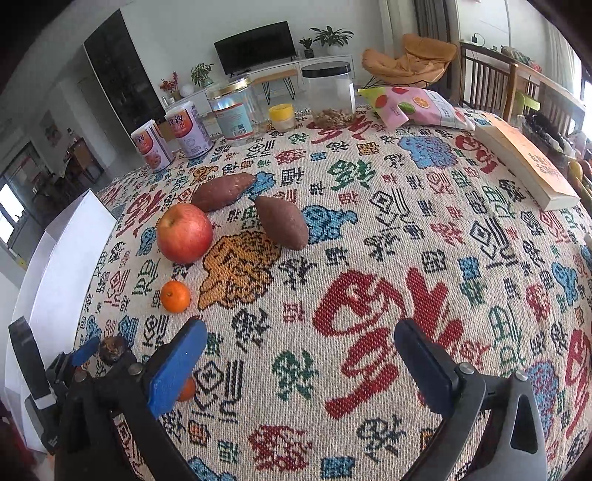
Operator: Tell me how far it is between the spot at pixel 322,159 and the spot at pixel 411,335. (Unit: meters)
Robot: 0.272
Operator: Say the depth of the spot at pixel 159,116. (Unit: meters)
Robot: 2.217
Operator: please estimate depth for the spot at pixel 322,159
(Unit: meters)
Robot: 0.300
Operator: camera distance: the spot at pixel 243,88 less than the spot at pixel 247,429? Answer yes or no.
Robot: No
Operator: At what distance from the camera does the spot at pixel 411,335 appear, in meters?
Robot: 0.088
Operator: Estimate how far from the lens the spot at pixel 169,237 is. (Unit: meters)
Robot: 0.202
